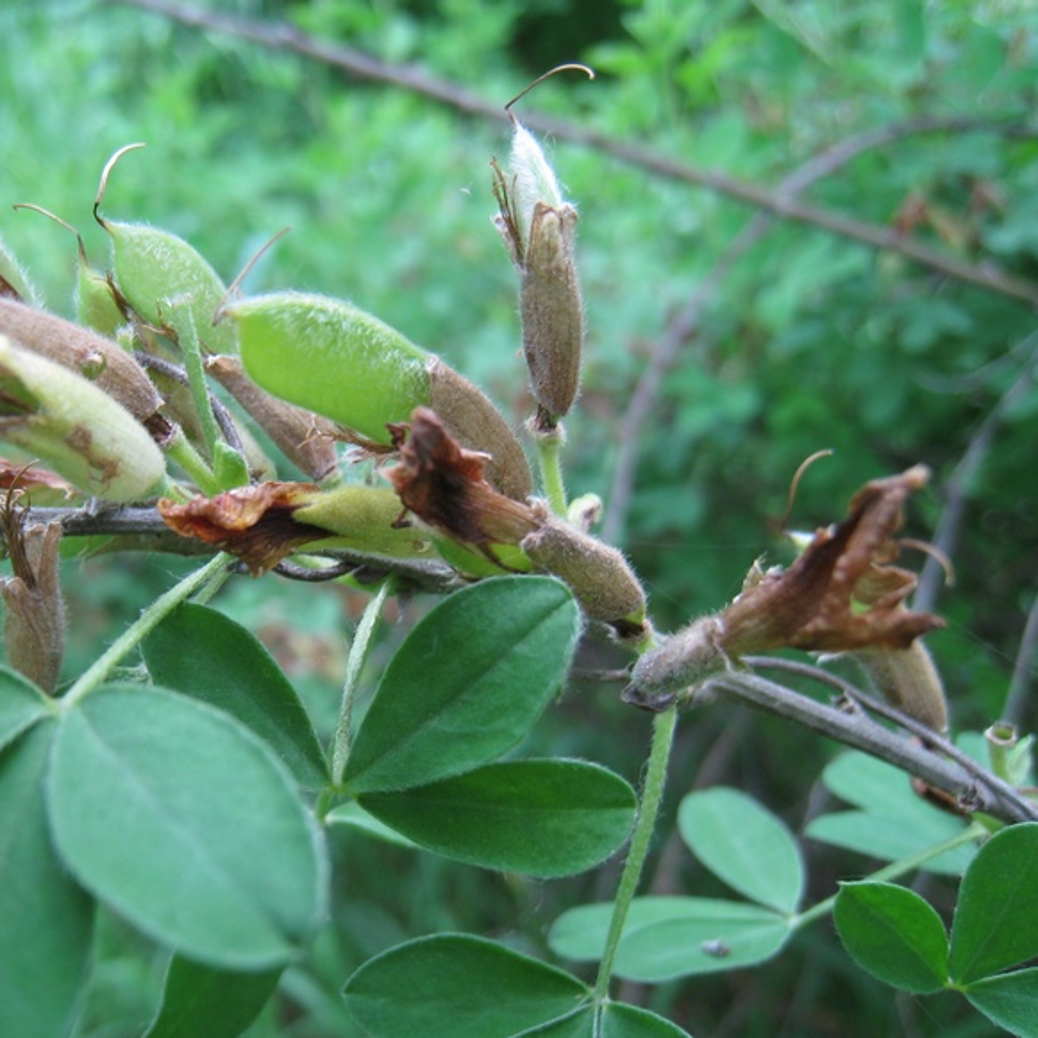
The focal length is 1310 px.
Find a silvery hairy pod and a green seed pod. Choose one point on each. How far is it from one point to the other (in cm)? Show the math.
Silvery hairy pod: at (544, 274), depth ≈ 11.5 cm
Green seed pod: at (368, 376), depth ≈ 10.7 cm
Difference in the image plane ≈ 1.9 cm
Depth difference = 11.5 − 10.7 = 0.8 cm
Straight-line distance = √(difference in the image plane² + depth difference²) = √(1.9² + 0.8²) = 2.1 cm
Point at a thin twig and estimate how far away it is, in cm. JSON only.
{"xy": [168, 540], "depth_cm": 11.5}
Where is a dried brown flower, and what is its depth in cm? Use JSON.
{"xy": [808, 599], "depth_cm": 10.3}
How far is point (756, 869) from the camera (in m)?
0.155
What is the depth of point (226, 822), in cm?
8.0
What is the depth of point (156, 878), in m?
0.078
